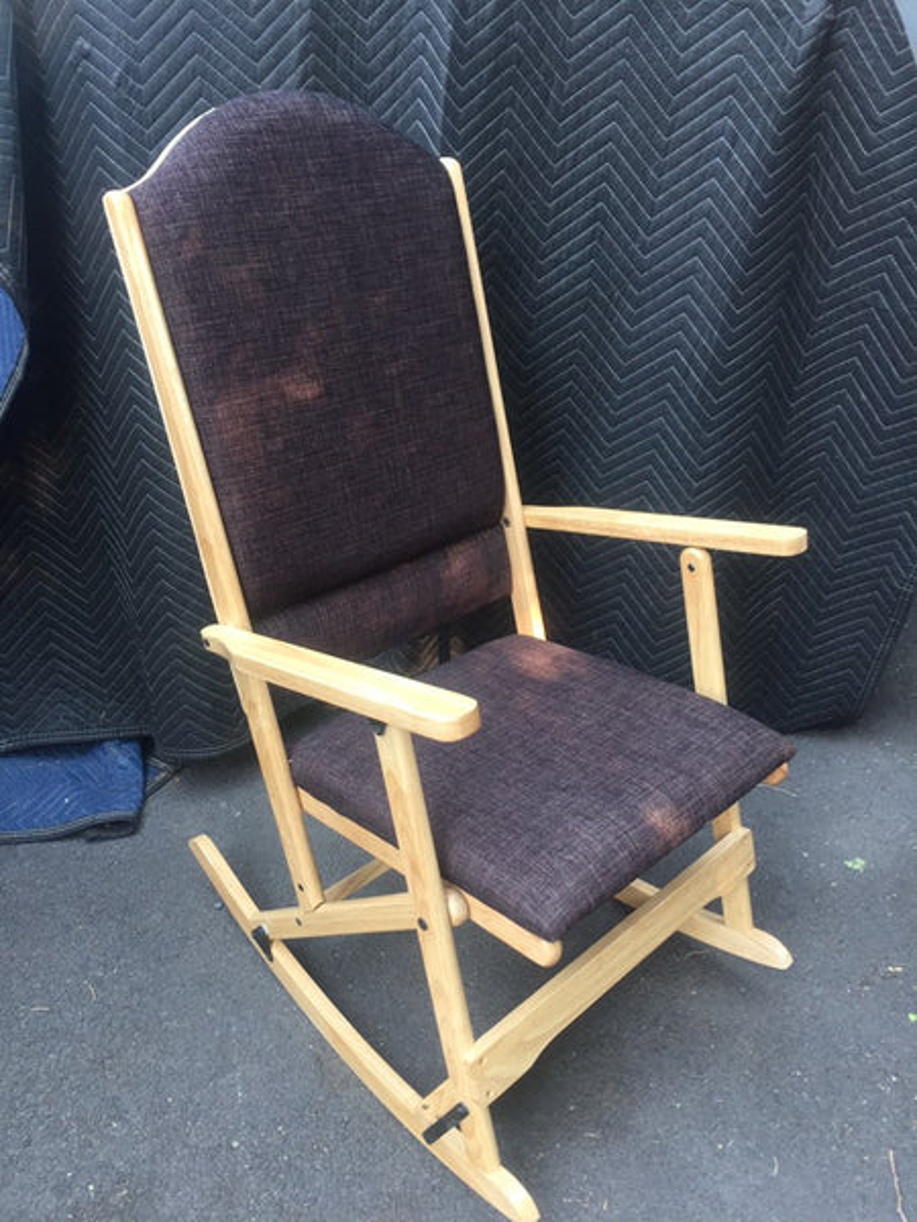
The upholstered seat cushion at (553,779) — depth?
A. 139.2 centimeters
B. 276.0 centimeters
A

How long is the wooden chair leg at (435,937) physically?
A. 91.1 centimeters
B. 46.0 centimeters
B

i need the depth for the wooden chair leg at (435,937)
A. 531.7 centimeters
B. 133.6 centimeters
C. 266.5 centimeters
B

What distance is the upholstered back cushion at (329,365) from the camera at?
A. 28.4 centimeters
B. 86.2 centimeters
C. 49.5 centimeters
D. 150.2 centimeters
D

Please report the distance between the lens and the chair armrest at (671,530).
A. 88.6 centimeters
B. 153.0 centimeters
B

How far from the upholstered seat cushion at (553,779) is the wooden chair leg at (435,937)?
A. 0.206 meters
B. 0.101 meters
A

